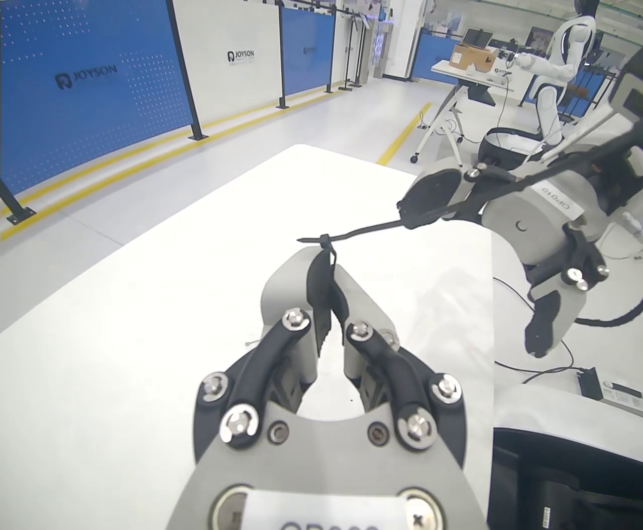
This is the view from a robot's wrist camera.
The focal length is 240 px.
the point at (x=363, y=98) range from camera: 12 feet
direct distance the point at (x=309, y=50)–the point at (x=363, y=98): 4 feet
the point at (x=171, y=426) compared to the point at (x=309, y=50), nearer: the point at (x=171, y=426)
